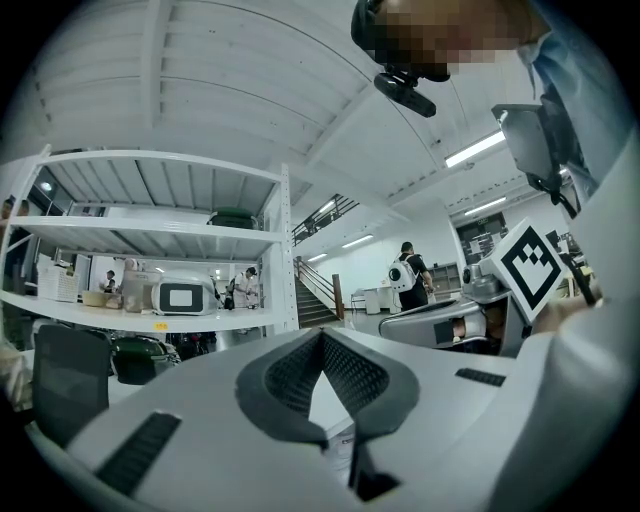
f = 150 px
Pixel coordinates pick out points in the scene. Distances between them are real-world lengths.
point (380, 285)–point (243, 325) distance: 403 centimeters
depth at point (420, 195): 281 centimeters
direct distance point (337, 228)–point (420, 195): 237 centimeters
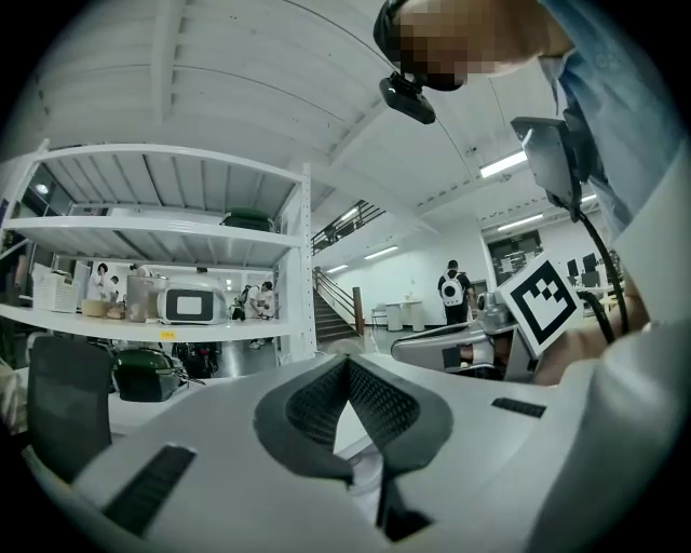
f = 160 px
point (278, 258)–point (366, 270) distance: 415 centimeters
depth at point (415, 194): 253 centimeters
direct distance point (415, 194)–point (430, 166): 65 centimeters
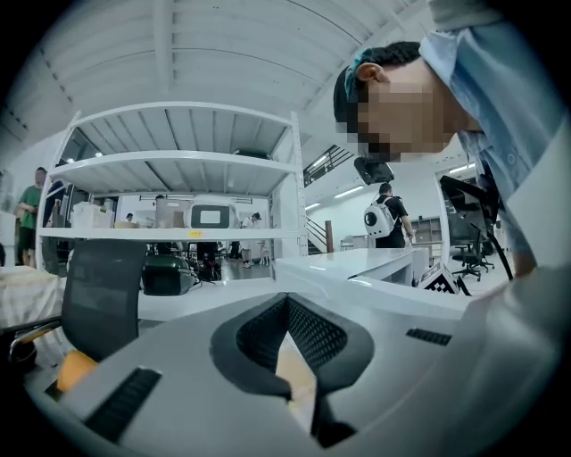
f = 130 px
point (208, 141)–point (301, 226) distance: 109 centimeters
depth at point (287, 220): 103 centimeters
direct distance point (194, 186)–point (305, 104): 186 centimeters
